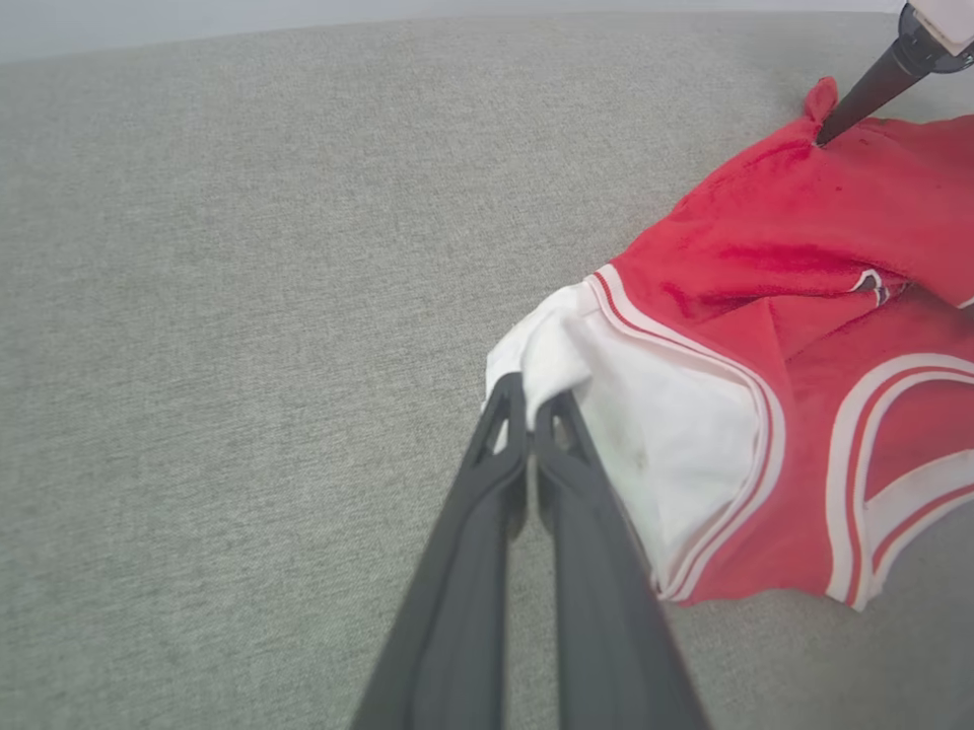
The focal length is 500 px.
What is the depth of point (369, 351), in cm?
19.9
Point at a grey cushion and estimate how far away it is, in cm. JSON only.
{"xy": [246, 224], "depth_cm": 22.4}
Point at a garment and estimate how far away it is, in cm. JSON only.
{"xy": [863, 351], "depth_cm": 22.8}
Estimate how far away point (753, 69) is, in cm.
35.8
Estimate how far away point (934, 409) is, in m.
0.219
